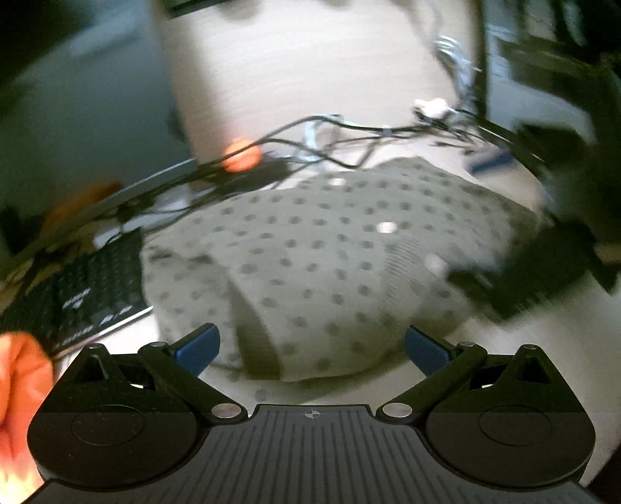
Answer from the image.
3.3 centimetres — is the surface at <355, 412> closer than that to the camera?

No.

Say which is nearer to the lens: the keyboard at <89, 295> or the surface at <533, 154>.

The surface at <533, 154>.

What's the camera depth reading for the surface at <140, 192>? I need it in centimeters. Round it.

30 centimetres.

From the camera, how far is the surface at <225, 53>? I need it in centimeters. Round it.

33 centimetres.

